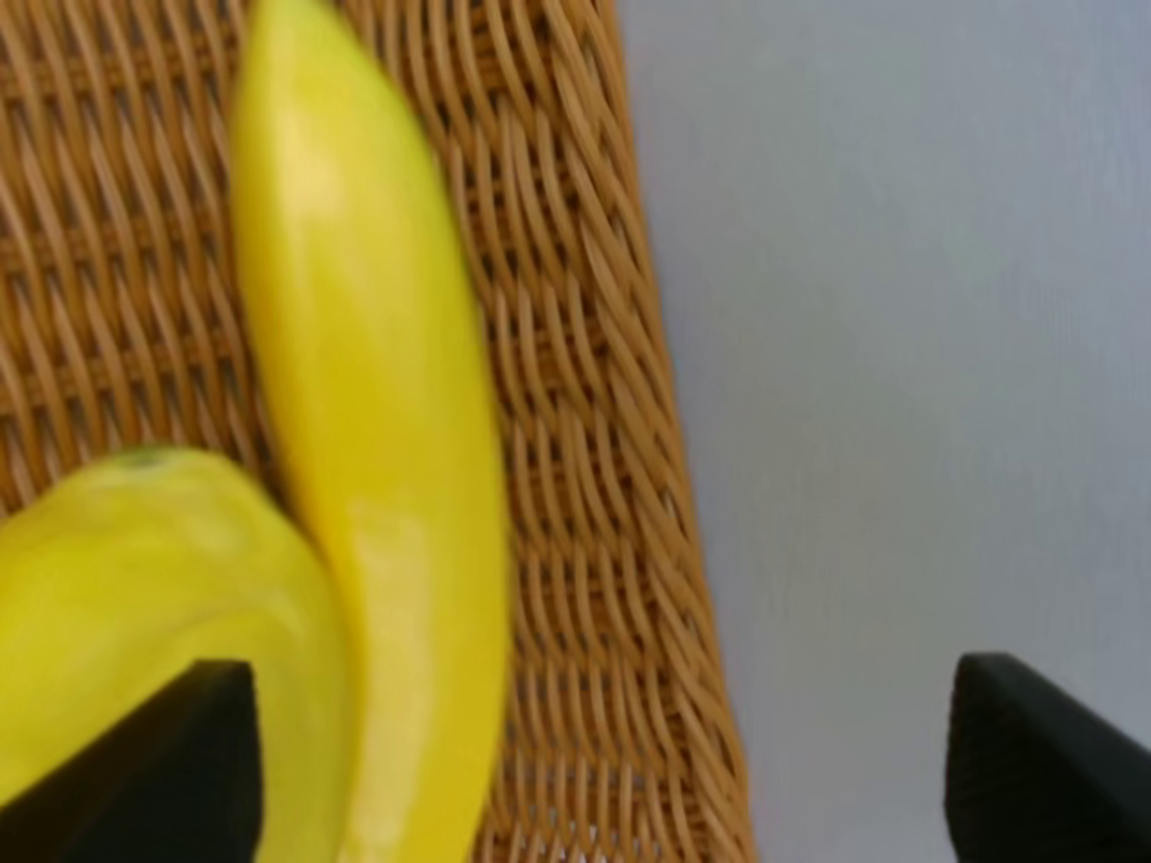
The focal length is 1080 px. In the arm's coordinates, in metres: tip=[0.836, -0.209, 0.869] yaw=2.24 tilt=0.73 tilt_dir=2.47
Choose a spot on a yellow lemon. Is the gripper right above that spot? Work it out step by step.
Yellow lemon: pixel (146, 613)
Where the gripper would land: (347, 574)
Error right in the picture: about -0.030 m
Error up in the picture: about 0.004 m
Picture right, in the arm's axes = (cos(yaw), sin(yaw)) = (cos(2.24), sin(2.24)) = (-0.620, 0.784)
Picture up, in the arm's axes = (-sin(yaw), cos(yaw)) = (-0.784, -0.620)
Move = error right * picture right + error up * picture up = -0.030 * (-0.620, 0.784) + 0.004 * (-0.784, -0.620) = (0.015, -0.026) m
New position = tip + move = (0.836, -0.209) + (0.015, -0.026) = (0.851, -0.235) m
Length of the move = sqrt(0.015^2 + (-0.026)^2) = 0.030 m
Lined up (within 0.02 m)? 0.030 >= 0.02, so no
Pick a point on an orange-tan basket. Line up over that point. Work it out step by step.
Orange-tan basket: pixel (576, 358)
Where the gripper would land: (347, 574)
Error right in the picture: about 0.044 m
Error up in the picture: about 0.028 m
Picture right, in the arm's axes = (cos(yaw), sin(yaw)) = (cos(2.24), sin(2.24)) = (-0.620, 0.784)
Picture up, in the arm's axes = (-sin(yaw), cos(yaw)) = (-0.784, -0.620)
Move = error right * picture right + error up * picture up = 0.044 * (-0.620, 0.784) + 0.028 * (-0.784, -0.620) = (-0.049, 0.017) m
New position = tip + move = (0.836, -0.209) + (-0.049, 0.017) = (0.787, -0.192) m
Length of the move = sqrt((-0.049)^2 + 0.017^2) = 0.052 m
Already lined up (within 0.02 m)? 0.052 >= 0.02, so no
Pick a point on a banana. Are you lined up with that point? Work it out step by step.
Banana: pixel (380, 448)
Where the gripper would land: (347, 574)
Error right in the picture: about 0.006 m
Error up in the picture: about 0.018 m
Picture right, in the arm's axes = (cos(yaw), sin(yaw)) = (cos(2.24), sin(2.24)) = (-0.620, 0.784)
Picture up, in the arm's axes = (-sin(yaw), cos(yaw)) = (-0.784, -0.620)
Move = error right * picture right + error up * picture up = 0.006 * (-0.620, 0.784) + 0.018 * (-0.784, -0.620) = (-0.018, -0.006) m
New position = tip + move = (0.836, -0.209) + (-0.018, -0.006) = (0.818, -0.215) m
Length of the move = sqrt((-0.018)^2 + (-0.006)^2) = 0.019 m
Lined up (within 0.02 m)? 0.019 < 0.02, so yes
